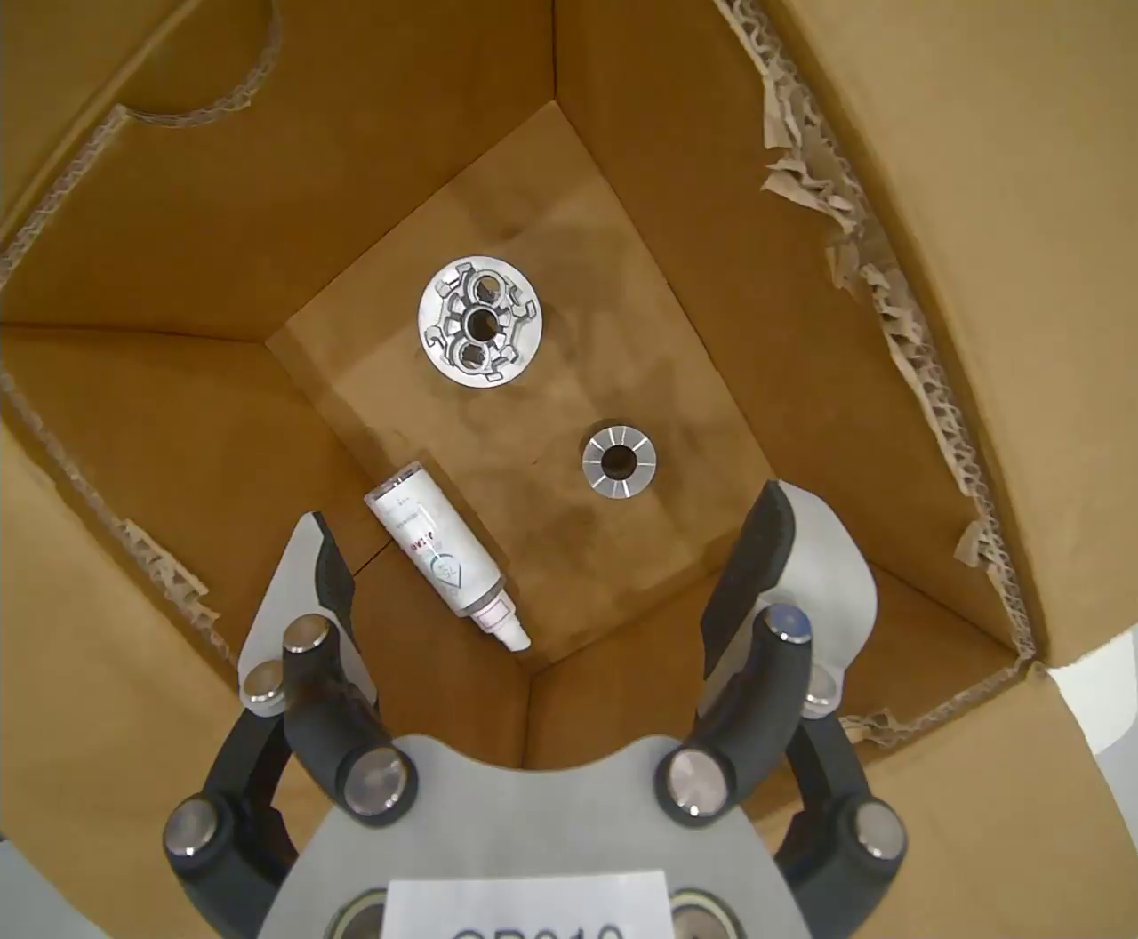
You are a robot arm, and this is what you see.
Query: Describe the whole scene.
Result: The camera looks down into a brown cardboard box with torn edges. Inside are a round silver metal part with several holes, a smaller metal ring with radial grooves, and a white tube with a narrow tip. A grey and black two-fingered gripper reaches in from the bottom of the view.
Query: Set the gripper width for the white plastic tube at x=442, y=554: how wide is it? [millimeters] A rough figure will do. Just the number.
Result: 37
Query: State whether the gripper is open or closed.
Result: The gripper is open.
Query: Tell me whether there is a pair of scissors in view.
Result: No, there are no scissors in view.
